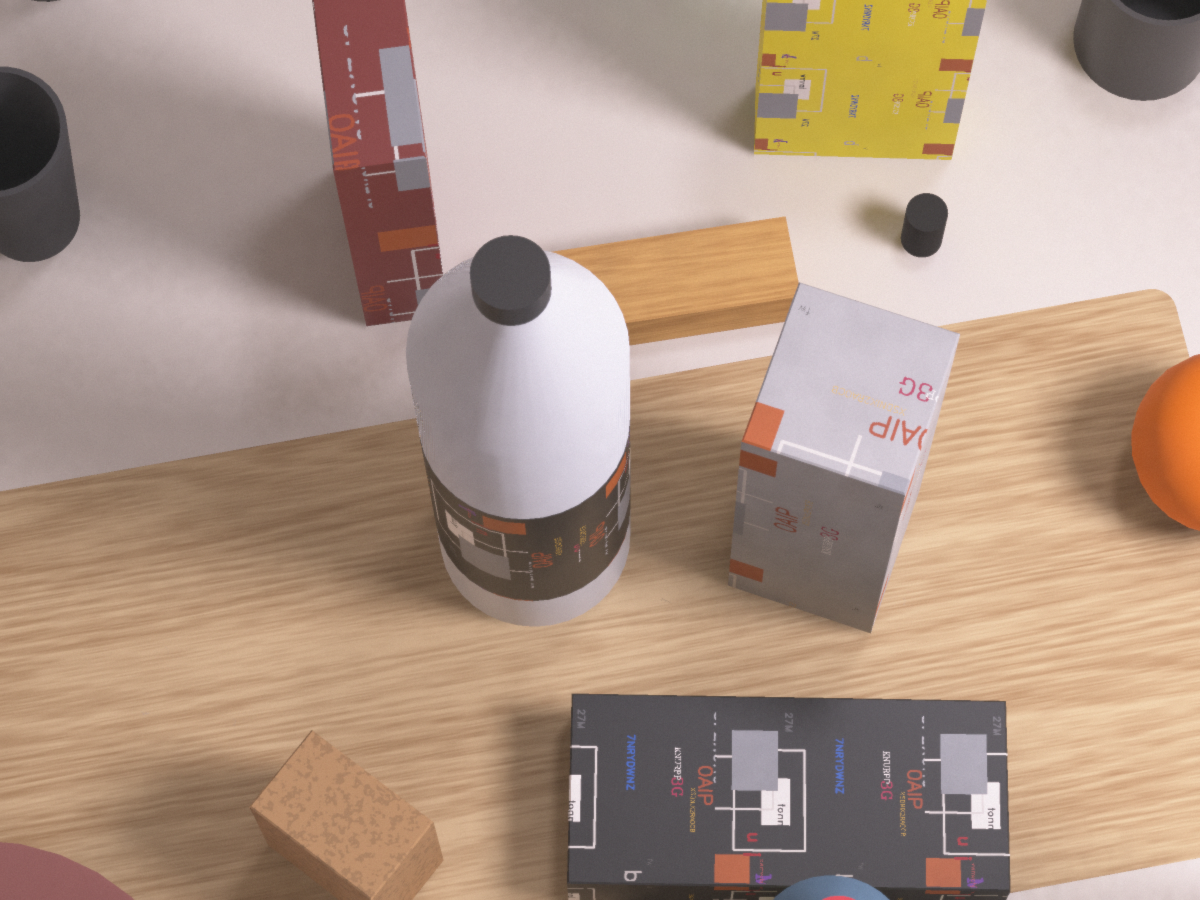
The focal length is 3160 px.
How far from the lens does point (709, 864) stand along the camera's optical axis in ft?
4.49

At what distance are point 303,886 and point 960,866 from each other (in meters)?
0.29

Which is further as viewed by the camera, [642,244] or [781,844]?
[642,244]

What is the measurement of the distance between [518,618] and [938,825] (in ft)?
0.70

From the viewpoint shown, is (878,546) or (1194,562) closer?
(878,546)

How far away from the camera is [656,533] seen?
4.784 feet

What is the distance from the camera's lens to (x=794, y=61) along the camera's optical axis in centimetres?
142.8

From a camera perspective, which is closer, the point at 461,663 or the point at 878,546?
the point at 878,546

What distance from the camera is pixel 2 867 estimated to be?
139.4 centimetres

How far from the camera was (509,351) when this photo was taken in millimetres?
1189

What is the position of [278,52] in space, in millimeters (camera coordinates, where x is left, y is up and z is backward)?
(157, 195, -1544)

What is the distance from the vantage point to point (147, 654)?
4.728ft

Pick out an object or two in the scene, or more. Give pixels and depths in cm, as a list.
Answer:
- cap [924,225]: 147.6 cm

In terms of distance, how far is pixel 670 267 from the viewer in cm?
147.2

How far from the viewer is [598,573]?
140.6 centimetres

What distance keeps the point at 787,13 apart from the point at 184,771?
0.43 meters

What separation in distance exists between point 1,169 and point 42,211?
66 mm

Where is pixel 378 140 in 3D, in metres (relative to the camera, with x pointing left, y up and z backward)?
(0.094, 0.131, -1.333)
